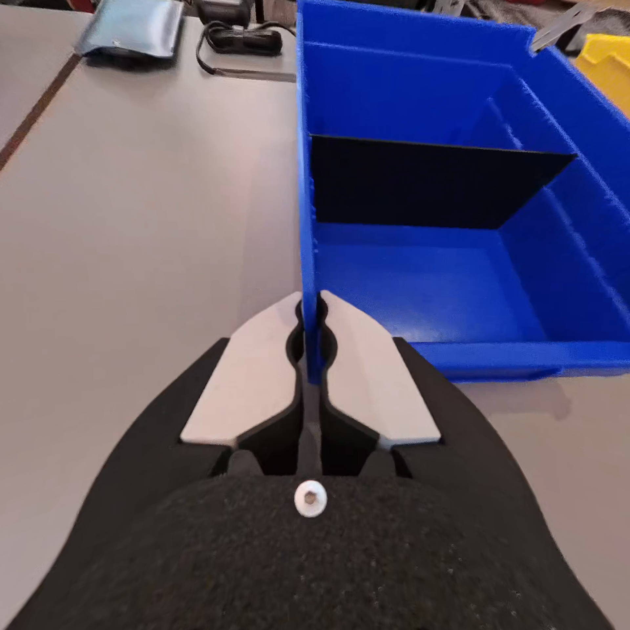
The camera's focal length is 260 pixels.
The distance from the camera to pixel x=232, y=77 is 13.6 inches.
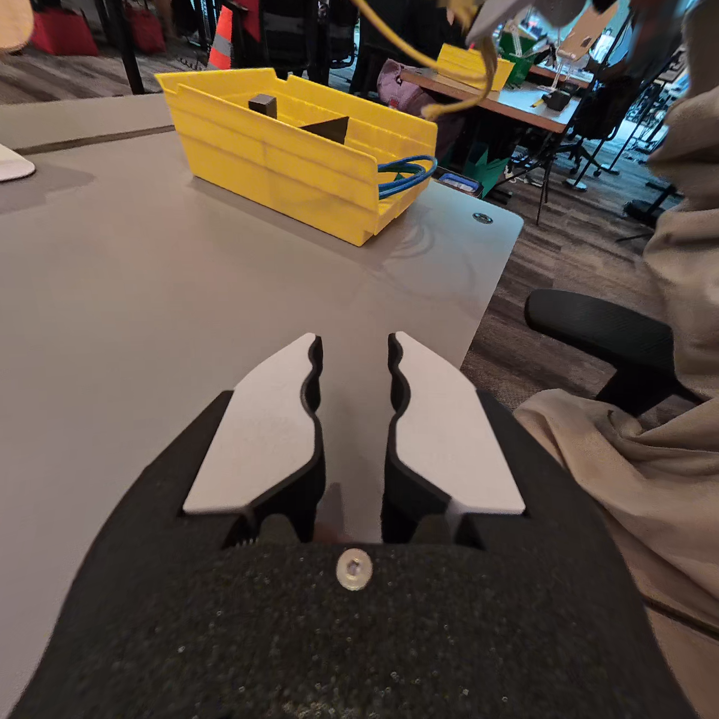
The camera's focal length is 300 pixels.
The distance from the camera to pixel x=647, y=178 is 148.2 inches.
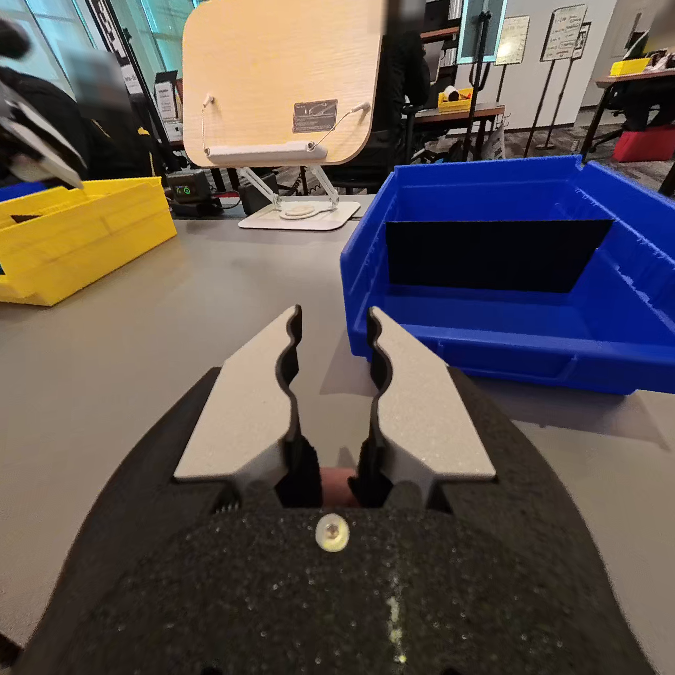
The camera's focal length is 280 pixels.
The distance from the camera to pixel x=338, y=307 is 12.7 inches.
